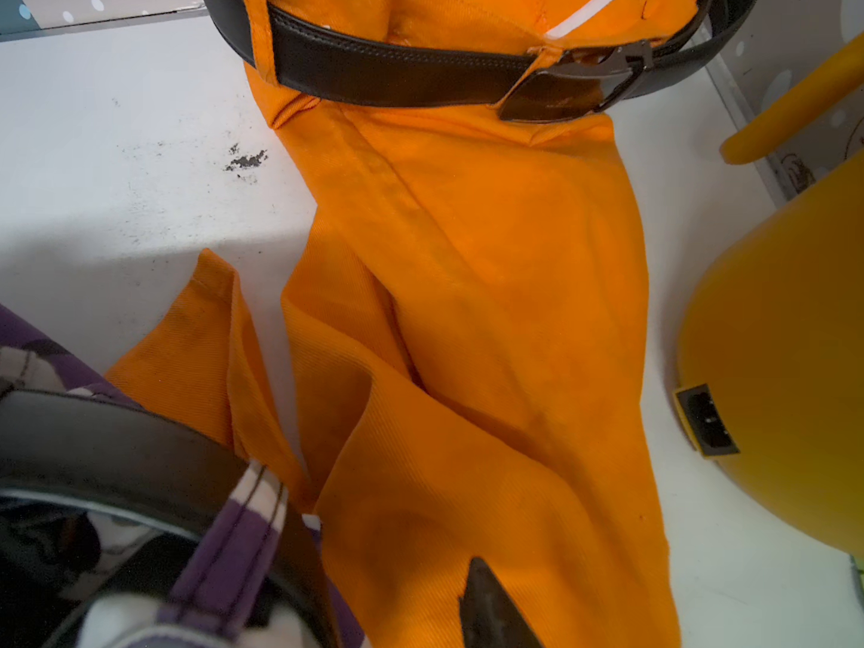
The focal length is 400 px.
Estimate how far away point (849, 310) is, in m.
0.13
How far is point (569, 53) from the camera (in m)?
0.21
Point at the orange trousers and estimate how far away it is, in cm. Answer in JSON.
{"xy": [465, 300], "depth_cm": 18.3}
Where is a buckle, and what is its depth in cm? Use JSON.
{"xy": [572, 89], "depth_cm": 23.1}
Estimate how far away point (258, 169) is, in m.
0.27
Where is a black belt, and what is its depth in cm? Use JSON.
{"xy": [333, 66], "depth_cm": 19.9}
